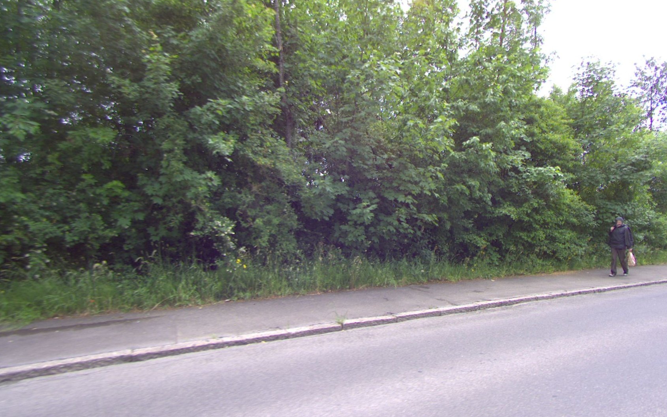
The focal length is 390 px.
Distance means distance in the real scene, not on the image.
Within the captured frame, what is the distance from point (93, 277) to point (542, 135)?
11.6 metres

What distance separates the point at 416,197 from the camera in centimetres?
932

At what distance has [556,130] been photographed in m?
13.3

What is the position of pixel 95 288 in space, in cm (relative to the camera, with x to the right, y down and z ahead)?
(-371, 120, 600)

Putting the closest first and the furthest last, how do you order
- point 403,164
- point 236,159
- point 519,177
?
point 236,159
point 403,164
point 519,177

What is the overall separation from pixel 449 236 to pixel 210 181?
695 cm

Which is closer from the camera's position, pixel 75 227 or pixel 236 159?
pixel 75 227

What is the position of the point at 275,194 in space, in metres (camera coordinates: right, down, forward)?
(-1.11, -0.25, 7.45)

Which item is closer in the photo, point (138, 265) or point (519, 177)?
point (138, 265)

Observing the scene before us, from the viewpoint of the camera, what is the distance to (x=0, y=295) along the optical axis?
204 inches

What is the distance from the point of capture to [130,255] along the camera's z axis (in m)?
7.21

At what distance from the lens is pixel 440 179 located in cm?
922

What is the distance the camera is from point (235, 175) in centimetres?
748

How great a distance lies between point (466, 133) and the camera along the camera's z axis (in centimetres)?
1035

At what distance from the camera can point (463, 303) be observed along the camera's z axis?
23.0 ft

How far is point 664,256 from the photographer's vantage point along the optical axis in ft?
52.6

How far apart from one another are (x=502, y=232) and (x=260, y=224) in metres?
7.33

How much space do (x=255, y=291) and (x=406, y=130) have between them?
4656mm

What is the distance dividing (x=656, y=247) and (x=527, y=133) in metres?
8.93

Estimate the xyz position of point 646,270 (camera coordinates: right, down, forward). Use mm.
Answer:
(9796, 1876, 12179)

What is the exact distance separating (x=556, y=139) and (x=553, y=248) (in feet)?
10.7

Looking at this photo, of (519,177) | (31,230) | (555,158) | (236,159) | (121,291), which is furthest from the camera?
(555,158)
